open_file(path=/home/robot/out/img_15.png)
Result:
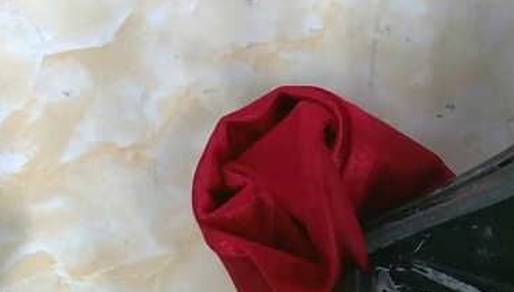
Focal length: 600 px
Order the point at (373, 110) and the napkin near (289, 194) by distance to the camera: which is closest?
The napkin near (289, 194)
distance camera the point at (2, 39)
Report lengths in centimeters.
Approximately 17.6 cm
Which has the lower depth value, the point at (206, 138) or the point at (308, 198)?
The point at (308, 198)
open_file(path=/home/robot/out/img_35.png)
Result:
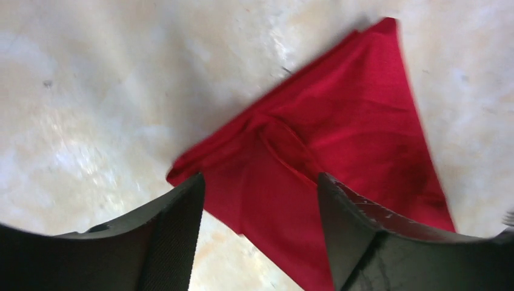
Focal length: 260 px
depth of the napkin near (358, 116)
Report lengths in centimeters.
Approximately 19.0 cm
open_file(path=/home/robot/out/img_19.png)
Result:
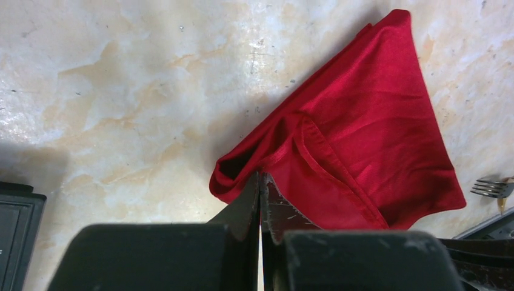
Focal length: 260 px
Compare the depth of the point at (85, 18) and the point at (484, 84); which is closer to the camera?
The point at (85, 18)
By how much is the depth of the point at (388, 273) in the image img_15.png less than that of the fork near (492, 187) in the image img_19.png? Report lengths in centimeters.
18.9 cm
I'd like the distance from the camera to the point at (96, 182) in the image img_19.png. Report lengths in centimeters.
Approximately 14.3 cm
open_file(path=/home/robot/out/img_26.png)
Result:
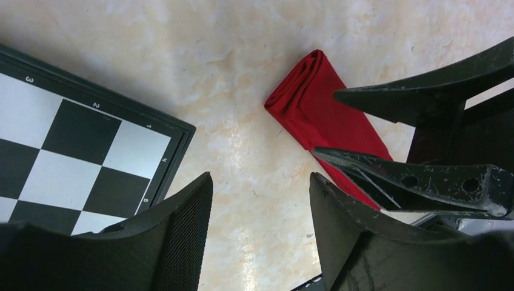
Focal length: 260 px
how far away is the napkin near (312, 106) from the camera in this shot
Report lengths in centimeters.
Approximately 26.8 cm
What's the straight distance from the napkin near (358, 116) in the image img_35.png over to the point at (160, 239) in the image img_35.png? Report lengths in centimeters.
Approximately 15.8 cm
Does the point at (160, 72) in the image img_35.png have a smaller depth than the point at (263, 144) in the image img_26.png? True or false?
True
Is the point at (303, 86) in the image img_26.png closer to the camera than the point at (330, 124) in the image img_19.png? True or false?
False
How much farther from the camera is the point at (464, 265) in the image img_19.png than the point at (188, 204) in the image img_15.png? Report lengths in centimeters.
4.2 cm
